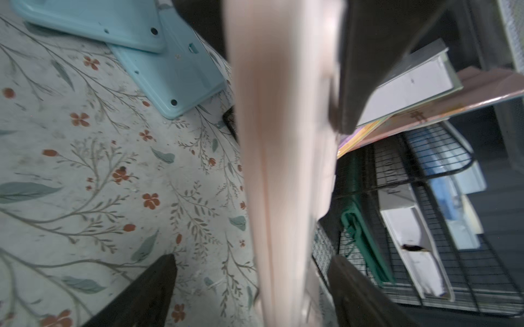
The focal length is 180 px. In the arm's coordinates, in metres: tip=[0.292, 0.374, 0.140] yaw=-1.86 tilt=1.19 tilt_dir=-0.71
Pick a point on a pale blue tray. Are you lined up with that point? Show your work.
Pale blue tray: pixel (119, 22)
Where the gripper would land if lowered straight down: (155, 270)
Error right in the picture ≈ -0.111 m
Error up in the picture ≈ 0.208 m
Picture right, in the arm's axes = (cos(yaw), sin(yaw)) = (cos(-1.86), sin(-1.86)) = (-0.285, -0.958)
Picture up, in the arm's axes = (-sin(yaw), cos(yaw)) = (0.958, -0.285)
Move = error right × picture right + error up × picture up = -0.111 × (-0.285, -0.958) + 0.208 × (0.958, -0.285) = (0.231, 0.047) m
Goal = tip + move = (0.292, 0.374) + (0.231, 0.047) = (0.523, 0.421) m
Distance to move = √(0.231² + 0.047²) = 0.236 m
Lined up (within 0.02 m)? 0.236 ≥ 0.02, so no
